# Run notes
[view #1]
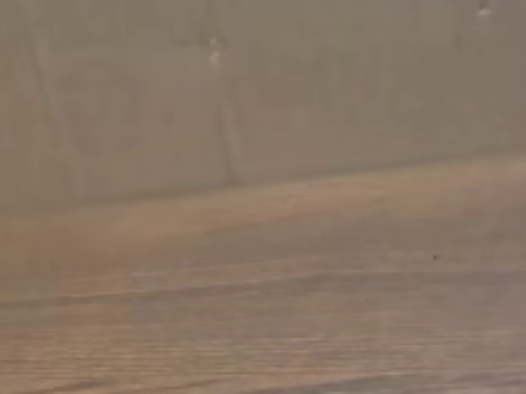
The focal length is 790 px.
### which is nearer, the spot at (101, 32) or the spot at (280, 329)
The nearer one is the spot at (280, 329).

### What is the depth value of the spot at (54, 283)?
About 56 centimetres from the camera.

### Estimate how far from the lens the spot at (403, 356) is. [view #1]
Maybe 42 centimetres.

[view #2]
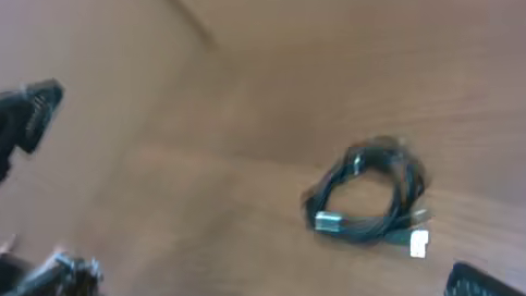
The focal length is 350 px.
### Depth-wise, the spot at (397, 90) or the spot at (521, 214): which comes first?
the spot at (521, 214)

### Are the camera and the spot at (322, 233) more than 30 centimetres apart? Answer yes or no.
Yes.

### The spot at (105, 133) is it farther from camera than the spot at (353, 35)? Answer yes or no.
Yes.

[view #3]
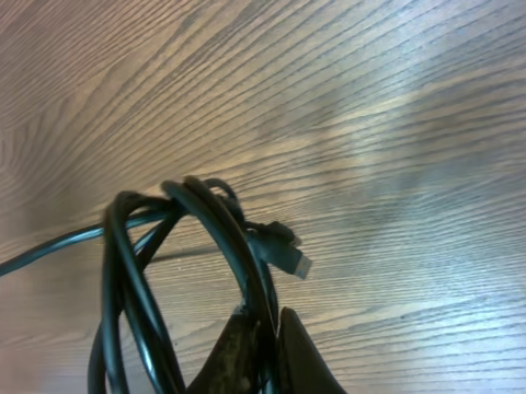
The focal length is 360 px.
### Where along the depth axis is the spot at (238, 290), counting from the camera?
37 centimetres, roughly.

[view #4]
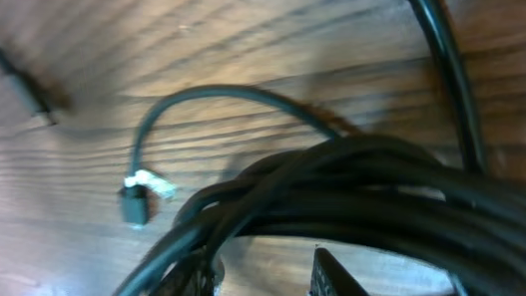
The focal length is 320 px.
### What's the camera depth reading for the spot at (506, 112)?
The spot at (506, 112) sits about 7 centimetres away.

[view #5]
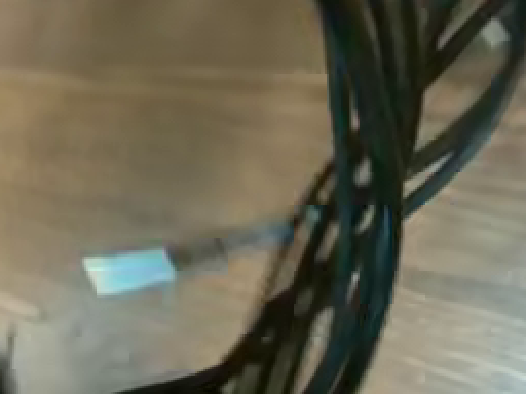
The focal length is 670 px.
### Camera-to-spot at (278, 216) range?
Depth: 30 centimetres.

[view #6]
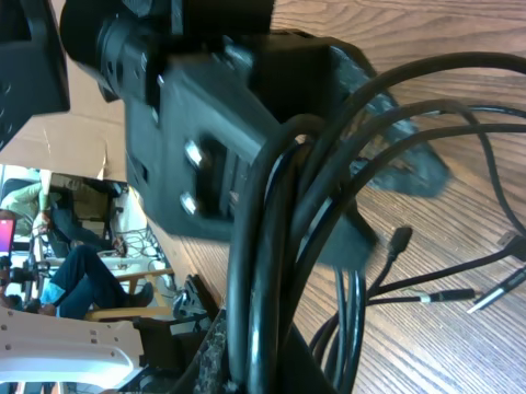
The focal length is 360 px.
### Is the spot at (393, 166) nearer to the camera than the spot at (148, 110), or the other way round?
The spot at (148, 110) is closest.

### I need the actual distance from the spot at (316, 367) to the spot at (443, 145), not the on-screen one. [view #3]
22 centimetres

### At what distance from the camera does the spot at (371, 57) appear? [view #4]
8 centimetres or so.

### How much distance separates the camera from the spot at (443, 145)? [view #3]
24 centimetres from the camera.

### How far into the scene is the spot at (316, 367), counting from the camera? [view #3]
It's roughly 6 centimetres from the lens.

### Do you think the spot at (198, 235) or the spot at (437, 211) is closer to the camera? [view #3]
The spot at (437, 211) is closer to the camera.

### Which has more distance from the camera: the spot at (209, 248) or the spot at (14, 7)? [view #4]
The spot at (14, 7) is deeper.

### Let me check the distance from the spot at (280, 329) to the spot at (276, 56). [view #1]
Around 24 centimetres.

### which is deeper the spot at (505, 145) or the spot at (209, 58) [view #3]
The spot at (209, 58) is the farther one.

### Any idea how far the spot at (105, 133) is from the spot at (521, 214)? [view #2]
Estimated: 92 centimetres.

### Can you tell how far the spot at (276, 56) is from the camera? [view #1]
62 centimetres.

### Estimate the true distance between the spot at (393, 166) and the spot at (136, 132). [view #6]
The distance is about 11 centimetres.

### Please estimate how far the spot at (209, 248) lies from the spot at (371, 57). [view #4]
About 7 centimetres apart.

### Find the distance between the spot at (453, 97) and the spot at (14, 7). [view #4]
Somewhere around 17 centimetres.

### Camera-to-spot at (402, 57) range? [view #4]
Around 8 centimetres.

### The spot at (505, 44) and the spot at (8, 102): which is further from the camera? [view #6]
The spot at (505, 44), by depth.

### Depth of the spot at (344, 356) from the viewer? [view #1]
Somewhere near 42 centimetres.

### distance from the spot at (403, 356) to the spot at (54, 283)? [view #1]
Approximately 26 centimetres.

